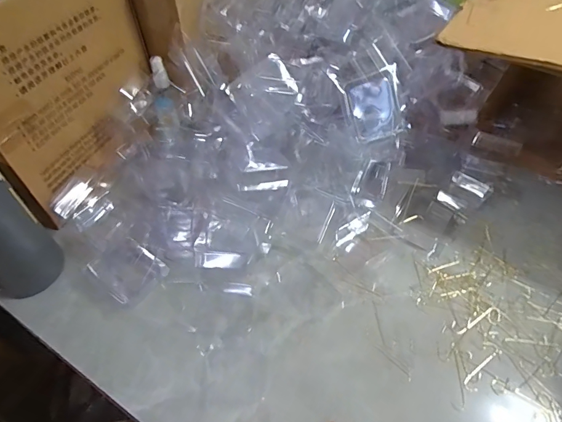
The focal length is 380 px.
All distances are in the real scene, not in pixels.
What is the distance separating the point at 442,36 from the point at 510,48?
7.8 cm

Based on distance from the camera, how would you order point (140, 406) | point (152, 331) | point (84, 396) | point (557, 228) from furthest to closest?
point (84, 396)
point (557, 228)
point (152, 331)
point (140, 406)

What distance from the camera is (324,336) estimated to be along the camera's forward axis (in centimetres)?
43.3

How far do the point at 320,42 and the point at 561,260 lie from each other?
17.69 inches

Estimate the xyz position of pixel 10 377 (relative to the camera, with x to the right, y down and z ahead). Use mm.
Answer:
(-486, 298, 647)

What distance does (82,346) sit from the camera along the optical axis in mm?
423

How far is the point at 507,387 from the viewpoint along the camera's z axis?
398mm

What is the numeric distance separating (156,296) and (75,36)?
349mm

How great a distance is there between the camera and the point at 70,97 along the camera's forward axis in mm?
498

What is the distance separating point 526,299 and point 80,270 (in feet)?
1.864

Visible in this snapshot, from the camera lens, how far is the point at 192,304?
17.94 inches

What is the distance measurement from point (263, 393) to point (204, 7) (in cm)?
53.9

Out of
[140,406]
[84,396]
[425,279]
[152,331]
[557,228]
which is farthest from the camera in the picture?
[84,396]

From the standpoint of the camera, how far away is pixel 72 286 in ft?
1.569

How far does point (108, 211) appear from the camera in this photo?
0.539m

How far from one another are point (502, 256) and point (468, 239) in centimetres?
4.6

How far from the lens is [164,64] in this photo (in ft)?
1.917

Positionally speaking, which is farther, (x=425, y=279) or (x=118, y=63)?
(x=118, y=63)

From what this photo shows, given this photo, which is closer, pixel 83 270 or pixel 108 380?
pixel 108 380

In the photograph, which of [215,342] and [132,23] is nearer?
[215,342]

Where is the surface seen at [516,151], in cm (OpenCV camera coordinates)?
(34.5, -8.6, 56.7)

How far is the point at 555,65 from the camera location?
409 mm

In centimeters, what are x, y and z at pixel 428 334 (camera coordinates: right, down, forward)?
(16.9, 14.2, 43.4)
